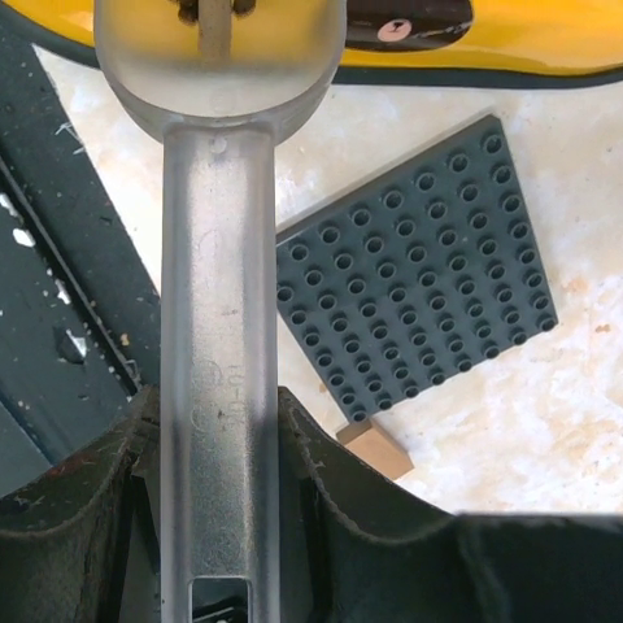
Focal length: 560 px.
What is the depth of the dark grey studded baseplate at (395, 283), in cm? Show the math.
Physical size ≈ 12.5 cm
Opposite edges: (295, 334), (527, 218)
Size in pixels = √((527 - 295)² + (334 - 218)²) = 259 px
Depth = focal length × physical size / size in pixels = 560 × 12.5 / 259 = 27.0 cm
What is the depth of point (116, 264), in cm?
27.1
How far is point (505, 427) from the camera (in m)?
0.358
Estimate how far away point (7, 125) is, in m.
0.233
